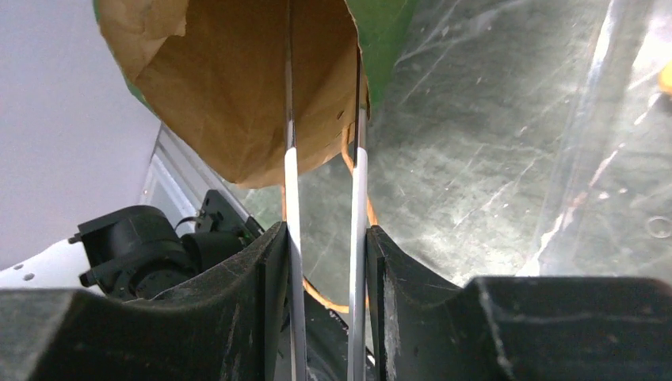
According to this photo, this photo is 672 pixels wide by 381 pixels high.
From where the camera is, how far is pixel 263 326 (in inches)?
3.76

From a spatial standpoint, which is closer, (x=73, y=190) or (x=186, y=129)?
(x=186, y=129)

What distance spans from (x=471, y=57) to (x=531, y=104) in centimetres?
5.5

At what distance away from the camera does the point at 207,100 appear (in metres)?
0.231

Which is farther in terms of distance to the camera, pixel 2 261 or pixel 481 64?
pixel 2 261

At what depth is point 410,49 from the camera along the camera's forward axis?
0.275m

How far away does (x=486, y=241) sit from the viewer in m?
0.232

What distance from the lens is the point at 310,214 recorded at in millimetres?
339

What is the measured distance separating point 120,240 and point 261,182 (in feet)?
0.453

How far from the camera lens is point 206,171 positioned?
0.467 m

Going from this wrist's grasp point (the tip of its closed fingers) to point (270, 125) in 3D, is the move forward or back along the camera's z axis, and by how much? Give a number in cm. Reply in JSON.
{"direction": "forward", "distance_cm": 10.4}

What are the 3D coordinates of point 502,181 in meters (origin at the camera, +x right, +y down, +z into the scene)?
(0.106, -0.005, 0.227)

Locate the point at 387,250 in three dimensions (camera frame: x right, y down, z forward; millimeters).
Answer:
(14, 19, 107)

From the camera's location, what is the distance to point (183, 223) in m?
0.478

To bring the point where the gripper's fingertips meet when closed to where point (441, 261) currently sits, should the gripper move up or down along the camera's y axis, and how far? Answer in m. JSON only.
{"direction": "down", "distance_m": 0.034}

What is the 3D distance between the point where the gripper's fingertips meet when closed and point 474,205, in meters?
0.132

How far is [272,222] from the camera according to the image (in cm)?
37.6

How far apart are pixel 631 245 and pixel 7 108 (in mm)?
627

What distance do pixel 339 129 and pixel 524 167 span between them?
0.121 meters

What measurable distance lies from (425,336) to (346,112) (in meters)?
0.187

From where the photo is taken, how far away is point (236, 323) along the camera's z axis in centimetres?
7.2

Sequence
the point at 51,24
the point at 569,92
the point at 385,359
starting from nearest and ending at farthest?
the point at 385,359
the point at 569,92
the point at 51,24

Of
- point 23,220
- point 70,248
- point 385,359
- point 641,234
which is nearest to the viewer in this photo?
point 385,359

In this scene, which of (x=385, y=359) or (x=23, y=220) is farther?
(x=23, y=220)

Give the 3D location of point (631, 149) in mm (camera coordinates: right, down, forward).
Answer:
(158, -21, 185)

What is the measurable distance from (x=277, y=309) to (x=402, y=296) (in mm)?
62

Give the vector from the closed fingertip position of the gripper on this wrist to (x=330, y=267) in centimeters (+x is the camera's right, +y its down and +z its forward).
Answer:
(-0.5, 5.4, 17.0)
